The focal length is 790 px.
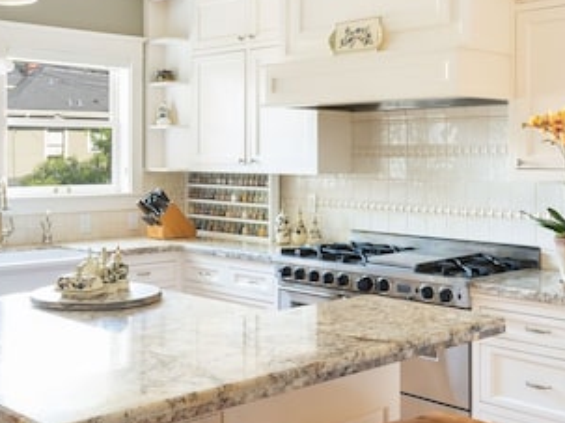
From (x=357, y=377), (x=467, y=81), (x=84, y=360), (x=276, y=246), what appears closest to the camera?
(x=84, y=360)

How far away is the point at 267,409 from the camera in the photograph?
1.87 metres

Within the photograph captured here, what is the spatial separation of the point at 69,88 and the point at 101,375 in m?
3.72

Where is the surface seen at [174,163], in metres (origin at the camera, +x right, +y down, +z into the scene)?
(-0.72, -0.32, 5.23)

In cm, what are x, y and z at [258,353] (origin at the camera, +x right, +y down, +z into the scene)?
(-5, 30, 171)

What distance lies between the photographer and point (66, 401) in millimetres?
1385

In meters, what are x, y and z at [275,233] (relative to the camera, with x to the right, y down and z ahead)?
(-0.05, 0.13, 4.90)

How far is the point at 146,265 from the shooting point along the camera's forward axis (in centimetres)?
464

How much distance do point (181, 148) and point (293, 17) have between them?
1468 millimetres

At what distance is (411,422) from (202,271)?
276cm

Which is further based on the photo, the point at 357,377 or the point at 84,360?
the point at 357,377

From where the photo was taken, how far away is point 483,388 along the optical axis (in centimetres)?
335

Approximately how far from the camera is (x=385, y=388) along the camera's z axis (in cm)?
219

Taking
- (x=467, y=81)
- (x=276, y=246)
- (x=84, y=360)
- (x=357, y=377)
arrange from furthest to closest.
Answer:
(x=276, y=246) → (x=467, y=81) → (x=357, y=377) → (x=84, y=360)

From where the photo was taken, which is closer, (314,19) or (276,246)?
(314,19)

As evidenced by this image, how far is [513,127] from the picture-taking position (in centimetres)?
351

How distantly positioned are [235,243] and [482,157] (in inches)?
66.8

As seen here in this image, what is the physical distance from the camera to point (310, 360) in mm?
1642

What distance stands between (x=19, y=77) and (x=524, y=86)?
292 cm

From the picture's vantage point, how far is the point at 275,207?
4.93 meters

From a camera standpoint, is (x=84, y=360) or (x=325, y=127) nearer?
(x=84, y=360)

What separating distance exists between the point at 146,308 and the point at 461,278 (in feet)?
5.16

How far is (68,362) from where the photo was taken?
167cm
